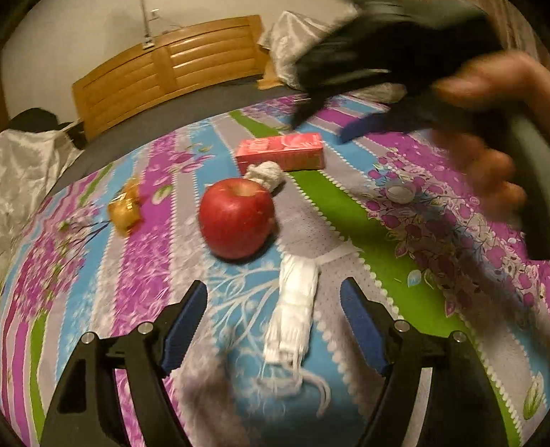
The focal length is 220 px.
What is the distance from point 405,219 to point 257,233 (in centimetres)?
16.2

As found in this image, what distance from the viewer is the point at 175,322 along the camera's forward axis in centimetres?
7.8

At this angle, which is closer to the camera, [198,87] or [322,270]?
[322,270]

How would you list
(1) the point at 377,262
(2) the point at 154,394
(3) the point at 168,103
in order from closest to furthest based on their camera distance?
(2) the point at 154,394, (1) the point at 377,262, (3) the point at 168,103

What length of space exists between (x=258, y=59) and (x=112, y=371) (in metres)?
1.746

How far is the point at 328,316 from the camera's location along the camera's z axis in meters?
0.154

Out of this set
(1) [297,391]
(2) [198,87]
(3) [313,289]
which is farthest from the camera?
(2) [198,87]

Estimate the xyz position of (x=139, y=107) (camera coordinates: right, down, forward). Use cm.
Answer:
(-97.4, -84.4, 118.6)

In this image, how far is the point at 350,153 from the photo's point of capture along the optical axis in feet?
1.094

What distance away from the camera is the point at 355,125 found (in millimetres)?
190

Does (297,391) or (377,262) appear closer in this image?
(297,391)

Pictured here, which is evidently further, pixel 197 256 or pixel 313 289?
pixel 197 256

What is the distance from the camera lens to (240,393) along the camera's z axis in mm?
117

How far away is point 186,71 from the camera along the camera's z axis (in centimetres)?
117.4

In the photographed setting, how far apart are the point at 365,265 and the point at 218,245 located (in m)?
0.137

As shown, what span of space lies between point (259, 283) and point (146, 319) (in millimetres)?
117

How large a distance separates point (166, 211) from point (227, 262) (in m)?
0.155

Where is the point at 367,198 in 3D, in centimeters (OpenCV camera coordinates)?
(11.2, -3.1, 24.9)

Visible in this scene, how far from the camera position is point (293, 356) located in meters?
0.122

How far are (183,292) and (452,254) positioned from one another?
10.70 inches

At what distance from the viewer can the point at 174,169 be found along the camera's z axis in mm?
402

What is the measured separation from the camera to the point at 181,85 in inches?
48.08

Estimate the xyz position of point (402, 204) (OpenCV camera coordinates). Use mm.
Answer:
(153, -23, 230)
